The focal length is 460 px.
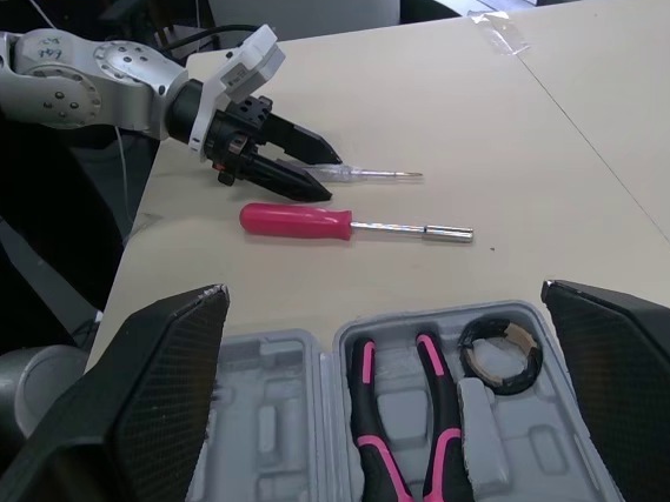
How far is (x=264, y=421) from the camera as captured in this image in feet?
0.81

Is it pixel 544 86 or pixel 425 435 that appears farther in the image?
pixel 544 86

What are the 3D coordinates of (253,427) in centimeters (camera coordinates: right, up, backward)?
(-4.3, -9.4, -24.6)

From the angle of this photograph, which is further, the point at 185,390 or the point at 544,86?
the point at 544,86

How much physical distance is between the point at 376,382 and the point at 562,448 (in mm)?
97

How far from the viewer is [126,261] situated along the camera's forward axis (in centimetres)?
36.4

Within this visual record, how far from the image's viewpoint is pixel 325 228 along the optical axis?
0.35 metres

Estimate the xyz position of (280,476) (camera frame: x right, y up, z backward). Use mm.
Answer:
(-27, -111, -226)

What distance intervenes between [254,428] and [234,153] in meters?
0.21

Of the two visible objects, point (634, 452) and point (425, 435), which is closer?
point (634, 452)

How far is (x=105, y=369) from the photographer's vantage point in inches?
2.53

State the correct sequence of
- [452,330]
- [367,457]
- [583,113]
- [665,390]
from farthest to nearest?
[583,113], [452,330], [367,457], [665,390]

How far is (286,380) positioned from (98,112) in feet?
0.85

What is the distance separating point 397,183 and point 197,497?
0.890 feet

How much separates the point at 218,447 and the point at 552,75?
0.49 m

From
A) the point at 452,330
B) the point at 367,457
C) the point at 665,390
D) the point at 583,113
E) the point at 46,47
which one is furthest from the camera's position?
the point at 583,113

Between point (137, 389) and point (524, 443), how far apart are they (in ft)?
0.71

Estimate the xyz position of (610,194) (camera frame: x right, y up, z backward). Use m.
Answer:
(0.215, 0.044, -0.357)

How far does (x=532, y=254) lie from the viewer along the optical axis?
12.64 inches

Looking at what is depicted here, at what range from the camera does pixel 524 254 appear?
0.32 m

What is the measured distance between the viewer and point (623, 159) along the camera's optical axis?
38.6cm

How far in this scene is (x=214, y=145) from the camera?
362mm

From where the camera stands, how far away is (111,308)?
33.2cm
